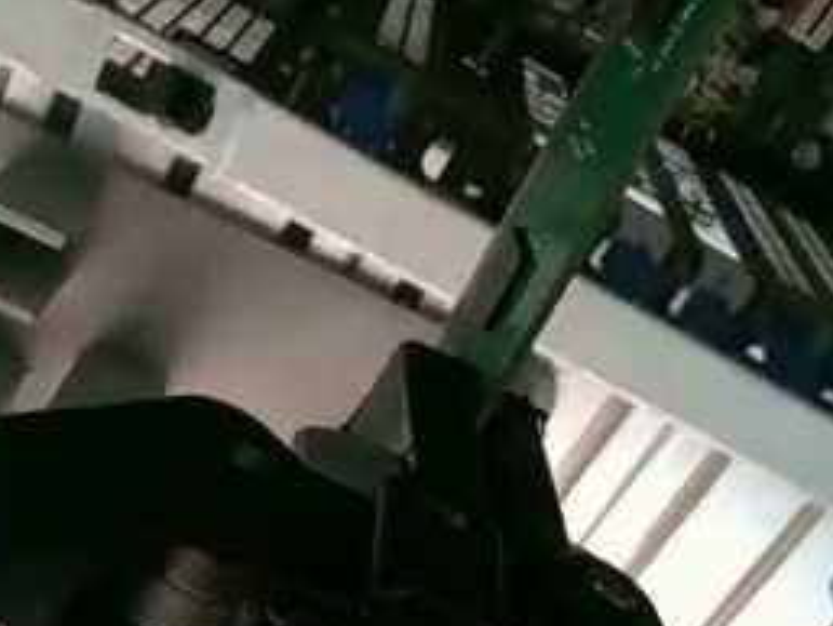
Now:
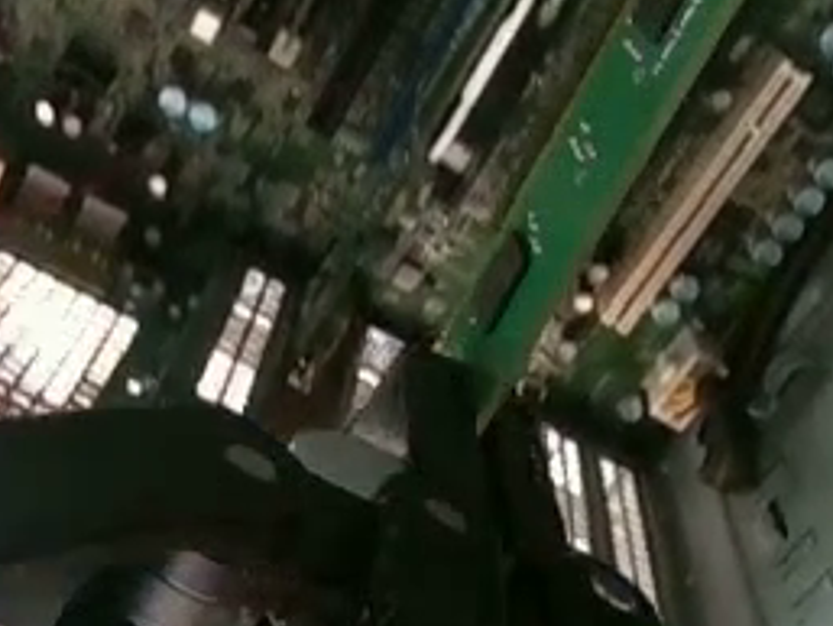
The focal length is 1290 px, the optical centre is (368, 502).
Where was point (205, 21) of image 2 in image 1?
out of view
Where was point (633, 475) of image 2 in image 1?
[813, 226]
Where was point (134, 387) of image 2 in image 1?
[283, 68]
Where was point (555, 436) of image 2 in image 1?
[726, 185]
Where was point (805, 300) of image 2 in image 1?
out of view
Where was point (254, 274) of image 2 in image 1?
out of view
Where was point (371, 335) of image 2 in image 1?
[525, 62]
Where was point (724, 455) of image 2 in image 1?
out of view
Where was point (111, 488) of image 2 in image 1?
on the gripper
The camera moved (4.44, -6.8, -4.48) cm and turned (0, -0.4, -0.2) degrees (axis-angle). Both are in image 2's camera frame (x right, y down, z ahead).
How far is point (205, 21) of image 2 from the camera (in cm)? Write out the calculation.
In image 1: out of view, so can't triangulate
Depth: about 33.6 cm
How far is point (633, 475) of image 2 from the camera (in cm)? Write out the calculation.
In image 1: (813, 226)
Lens distortion: small
Without the rotation = (813, 226) rotated by (0, 0.4, 0.2) degrees = (824, 227)
Parallax in y = 227 - 475 = -248 px
Pixels from centre = 227 - 502 = -275 px
Depth = (focal length * move down - pixels from centre * move ahead) / parallax = (1290 * (-6.8) - (-275) * (-4.48)) / (-248) = (-8772 - 1232) / (-248) = -10004 / (-248) = 40.3 cm
